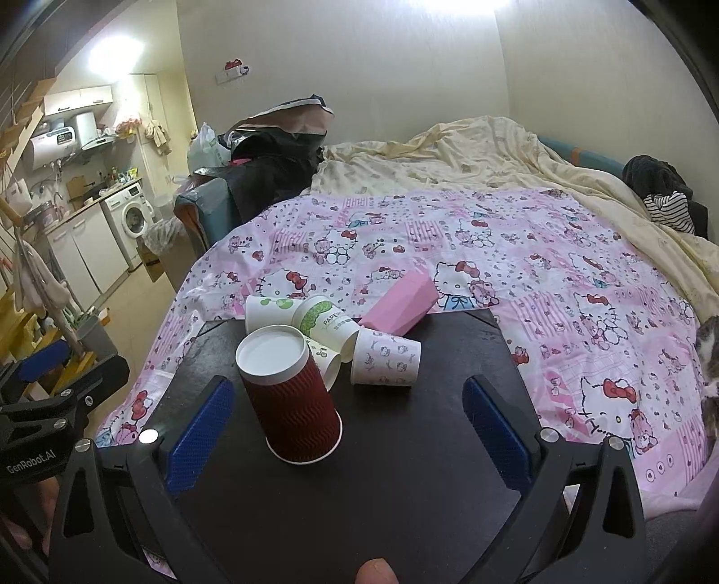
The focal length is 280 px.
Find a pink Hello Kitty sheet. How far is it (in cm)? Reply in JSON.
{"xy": [494, 252], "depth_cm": 52.1}
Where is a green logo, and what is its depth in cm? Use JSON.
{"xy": [328, 321], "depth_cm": 34.7}
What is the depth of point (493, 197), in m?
0.80
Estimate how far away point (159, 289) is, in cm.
174.0
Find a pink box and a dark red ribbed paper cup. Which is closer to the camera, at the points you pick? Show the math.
Pink box: pixel (400, 303), depth: about 36.5 cm
Dark red ribbed paper cup: pixel (292, 404), depth: about 20.4 cm
Depths: 20.4 < 36.5
Closer to the camera: dark red ribbed paper cup
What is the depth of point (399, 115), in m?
1.41
